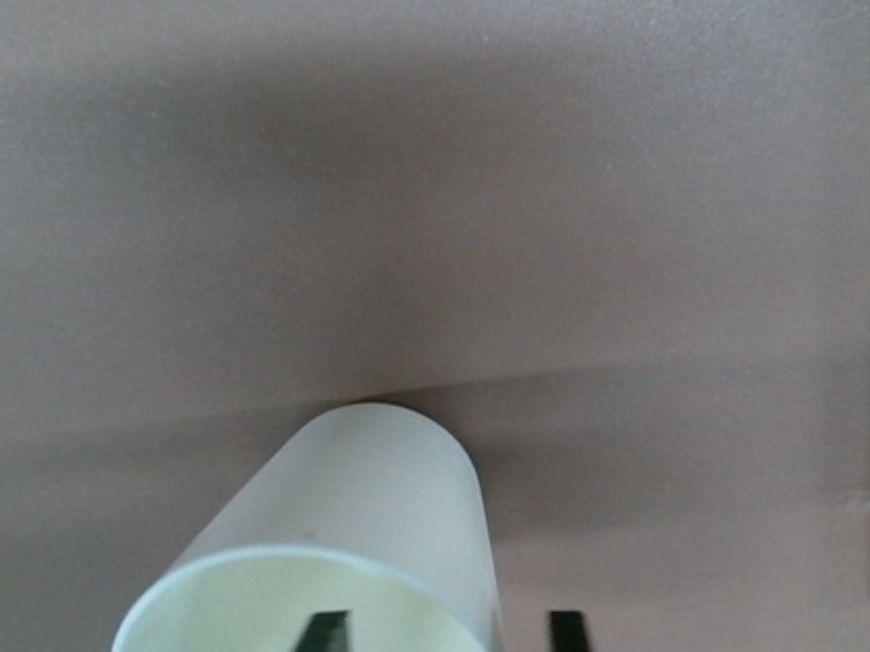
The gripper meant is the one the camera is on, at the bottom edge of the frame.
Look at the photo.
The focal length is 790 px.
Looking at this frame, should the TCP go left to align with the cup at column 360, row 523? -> yes
